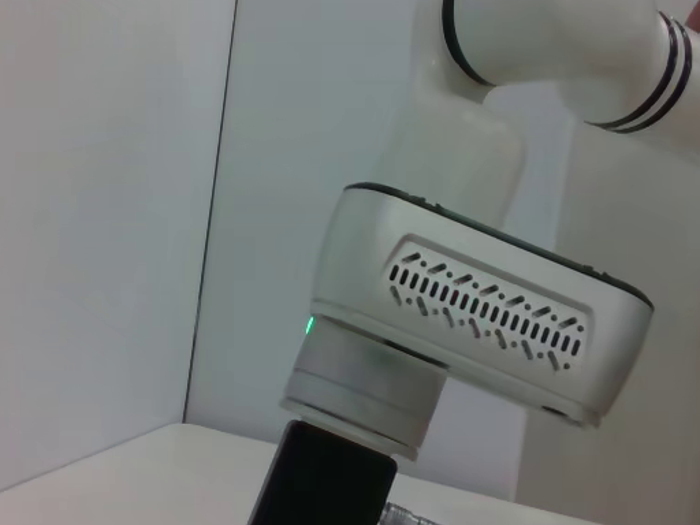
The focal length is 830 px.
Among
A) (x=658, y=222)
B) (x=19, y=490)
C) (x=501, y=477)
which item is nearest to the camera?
(x=19, y=490)

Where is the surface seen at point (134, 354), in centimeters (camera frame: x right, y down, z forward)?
(-22.6, 9.7, 86.7)

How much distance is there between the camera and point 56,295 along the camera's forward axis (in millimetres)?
720

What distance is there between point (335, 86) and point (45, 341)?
0.44 metres

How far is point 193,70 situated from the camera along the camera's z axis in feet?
2.96

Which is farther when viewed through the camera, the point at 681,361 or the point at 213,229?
the point at 681,361

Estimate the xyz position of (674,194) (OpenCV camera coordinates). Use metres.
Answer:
(0.657, -0.137, 1.737)

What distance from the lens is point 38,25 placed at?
0.65 metres

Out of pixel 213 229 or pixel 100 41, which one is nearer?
pixel 100 41

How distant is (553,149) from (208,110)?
387 mm

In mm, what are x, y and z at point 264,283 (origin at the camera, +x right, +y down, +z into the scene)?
(-101, 25, 982)

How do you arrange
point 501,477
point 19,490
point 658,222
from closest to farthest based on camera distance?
point 19,490 < point 501,477 < point 658,222

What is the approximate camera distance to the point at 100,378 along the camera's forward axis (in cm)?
81.0

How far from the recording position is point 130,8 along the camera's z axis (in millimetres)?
770

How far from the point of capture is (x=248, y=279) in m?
0.99

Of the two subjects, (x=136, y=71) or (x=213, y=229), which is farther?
(x=213, y=229)

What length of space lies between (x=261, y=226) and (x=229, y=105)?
0.490 feet

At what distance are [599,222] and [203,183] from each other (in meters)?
1.06

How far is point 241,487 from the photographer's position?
2.615 ft

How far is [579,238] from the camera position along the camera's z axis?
1.78 meters

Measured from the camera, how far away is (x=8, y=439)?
688mm

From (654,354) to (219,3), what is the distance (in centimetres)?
126.5

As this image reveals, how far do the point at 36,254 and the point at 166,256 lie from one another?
227mm
